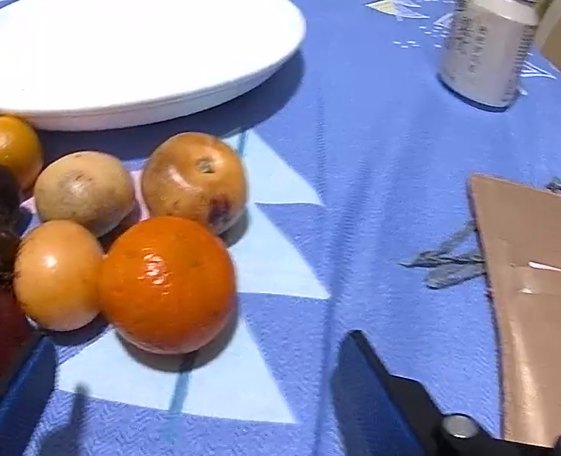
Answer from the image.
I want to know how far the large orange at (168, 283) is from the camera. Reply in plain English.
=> Depth: 126mm.
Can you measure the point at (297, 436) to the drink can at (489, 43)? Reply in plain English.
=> About 272mm apart.
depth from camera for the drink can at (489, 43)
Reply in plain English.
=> It's 261mm away.
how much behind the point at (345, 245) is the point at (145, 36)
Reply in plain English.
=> By about 122mm.
